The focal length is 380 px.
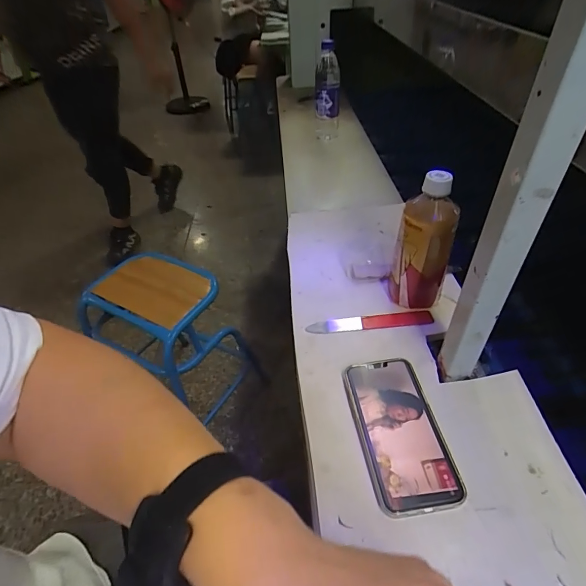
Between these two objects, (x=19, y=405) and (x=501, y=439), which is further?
(x=501, y=439)

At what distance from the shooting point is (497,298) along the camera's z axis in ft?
1.173

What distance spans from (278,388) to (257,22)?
2.181 m

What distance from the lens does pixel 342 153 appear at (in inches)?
40.58

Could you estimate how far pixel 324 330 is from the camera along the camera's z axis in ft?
1.674

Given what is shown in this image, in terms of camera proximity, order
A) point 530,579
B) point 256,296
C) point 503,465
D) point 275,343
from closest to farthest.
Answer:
1. point 530,579
2. point 503,465
3. point 275,343
4. point 256,296

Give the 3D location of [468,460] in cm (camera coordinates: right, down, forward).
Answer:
(17.5, 16.7, 38.0)

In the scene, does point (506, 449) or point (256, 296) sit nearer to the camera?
point (506, 449)

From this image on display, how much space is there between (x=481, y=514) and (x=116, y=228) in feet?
6.208

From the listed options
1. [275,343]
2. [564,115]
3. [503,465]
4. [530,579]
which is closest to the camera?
[564,115]

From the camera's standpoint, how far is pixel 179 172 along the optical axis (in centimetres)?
199.6

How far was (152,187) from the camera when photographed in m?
2.075

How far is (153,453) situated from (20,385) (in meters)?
0.102

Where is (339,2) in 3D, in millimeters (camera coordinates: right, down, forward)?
(149, -936, 1226)

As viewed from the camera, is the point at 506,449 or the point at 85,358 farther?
the point at 506,449

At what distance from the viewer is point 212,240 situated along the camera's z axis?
1896mm

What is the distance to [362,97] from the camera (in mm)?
1179

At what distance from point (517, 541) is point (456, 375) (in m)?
0.161

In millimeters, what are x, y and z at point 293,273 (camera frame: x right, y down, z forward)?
(1, -29, 588)

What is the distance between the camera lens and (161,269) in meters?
1.005

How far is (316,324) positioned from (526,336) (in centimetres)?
33.4

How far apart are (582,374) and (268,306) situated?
1081 mm

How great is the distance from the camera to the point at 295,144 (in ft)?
3.632
